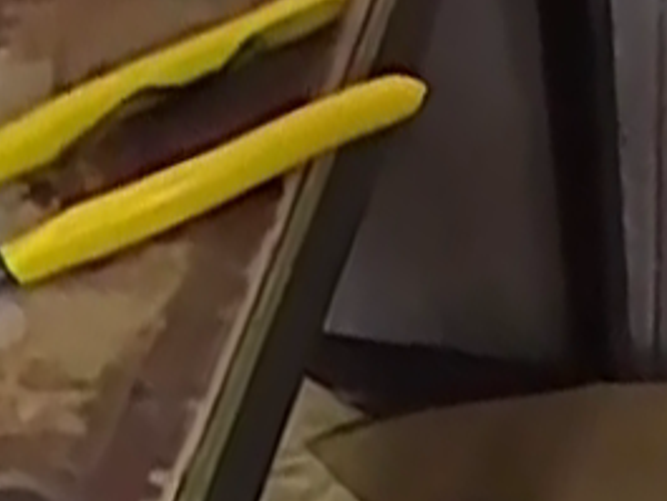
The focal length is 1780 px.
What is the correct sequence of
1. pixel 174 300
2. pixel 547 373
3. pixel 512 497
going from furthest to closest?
pixel 547 373, pixel 512 497, pixel 174 300

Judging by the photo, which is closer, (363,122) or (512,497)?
(363,122)

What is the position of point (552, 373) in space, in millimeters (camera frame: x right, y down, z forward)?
(124, 70, 1004)

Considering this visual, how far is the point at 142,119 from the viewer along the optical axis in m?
0.453

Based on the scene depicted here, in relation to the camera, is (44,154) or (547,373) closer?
(44,154)

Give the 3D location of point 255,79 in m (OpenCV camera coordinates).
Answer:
(-0.020, -0.043, 0.457)

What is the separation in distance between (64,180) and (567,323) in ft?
1.862

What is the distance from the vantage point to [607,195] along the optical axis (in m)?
0.903

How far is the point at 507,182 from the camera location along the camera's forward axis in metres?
0.908

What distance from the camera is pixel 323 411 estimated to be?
40.85 inches

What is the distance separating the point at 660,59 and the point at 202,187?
1.445 ft

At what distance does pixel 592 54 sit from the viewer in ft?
2.692

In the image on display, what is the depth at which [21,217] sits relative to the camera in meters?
0.444

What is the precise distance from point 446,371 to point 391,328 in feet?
0.144

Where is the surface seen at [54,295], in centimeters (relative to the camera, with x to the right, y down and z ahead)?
(-6.5, 1.1, 42.4)

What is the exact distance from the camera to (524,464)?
895mm

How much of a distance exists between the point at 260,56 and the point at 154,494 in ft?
0.402

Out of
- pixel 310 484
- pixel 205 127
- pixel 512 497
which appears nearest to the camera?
pixel 205 127

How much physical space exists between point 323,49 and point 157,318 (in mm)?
90

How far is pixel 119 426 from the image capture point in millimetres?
402

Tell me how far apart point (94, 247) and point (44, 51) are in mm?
79

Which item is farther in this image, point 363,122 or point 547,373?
point 547,373

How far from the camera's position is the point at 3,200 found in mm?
446
